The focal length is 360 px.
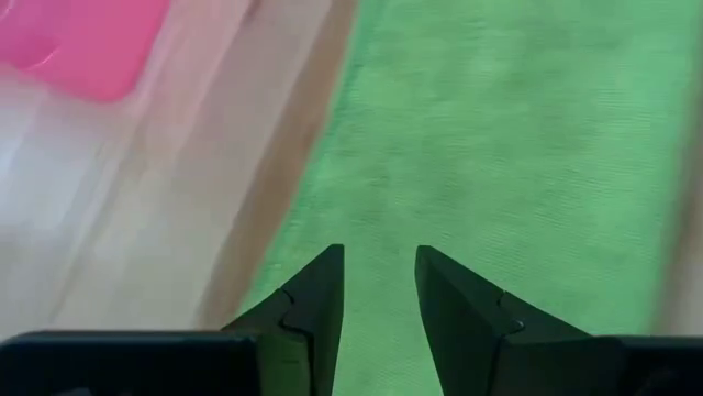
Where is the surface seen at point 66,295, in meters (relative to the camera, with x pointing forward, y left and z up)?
(0.175, 0.143, -0.047)

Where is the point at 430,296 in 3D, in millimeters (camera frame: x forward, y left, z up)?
(90, -19, -24)

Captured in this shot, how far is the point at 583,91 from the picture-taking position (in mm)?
166

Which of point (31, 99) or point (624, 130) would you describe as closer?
point (624, 130)

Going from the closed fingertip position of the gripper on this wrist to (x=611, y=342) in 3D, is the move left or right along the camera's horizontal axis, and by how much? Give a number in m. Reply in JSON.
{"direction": "right", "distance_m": 0.018}

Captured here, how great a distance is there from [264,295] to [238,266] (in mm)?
18

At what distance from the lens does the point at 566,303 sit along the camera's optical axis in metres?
0.150

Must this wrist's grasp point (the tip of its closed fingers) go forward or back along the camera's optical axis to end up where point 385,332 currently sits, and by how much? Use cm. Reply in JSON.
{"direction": "forward", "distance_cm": 4.5}

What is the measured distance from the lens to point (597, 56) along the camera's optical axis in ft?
0.553

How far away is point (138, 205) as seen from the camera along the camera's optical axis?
0.180 metres

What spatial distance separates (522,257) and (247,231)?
12.6cm

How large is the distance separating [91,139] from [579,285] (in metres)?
0.251

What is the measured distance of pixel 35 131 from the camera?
195mm

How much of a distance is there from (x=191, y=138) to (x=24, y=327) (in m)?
0.123

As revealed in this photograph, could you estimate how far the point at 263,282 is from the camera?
16.5 cm

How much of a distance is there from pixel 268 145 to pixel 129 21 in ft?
0.372

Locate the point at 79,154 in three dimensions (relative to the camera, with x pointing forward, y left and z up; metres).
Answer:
(0.189, 0.148, 0.025)

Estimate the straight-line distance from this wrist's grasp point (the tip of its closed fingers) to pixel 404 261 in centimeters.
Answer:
5.3

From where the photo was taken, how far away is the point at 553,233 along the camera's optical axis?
0.510 feet

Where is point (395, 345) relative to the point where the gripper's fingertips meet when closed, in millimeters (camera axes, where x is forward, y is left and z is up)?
(44, -8, -43)

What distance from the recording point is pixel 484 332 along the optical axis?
64 millimetres

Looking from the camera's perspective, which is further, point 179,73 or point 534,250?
point 179,73

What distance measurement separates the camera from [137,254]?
0.573 ft

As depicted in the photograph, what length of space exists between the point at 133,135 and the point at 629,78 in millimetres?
249
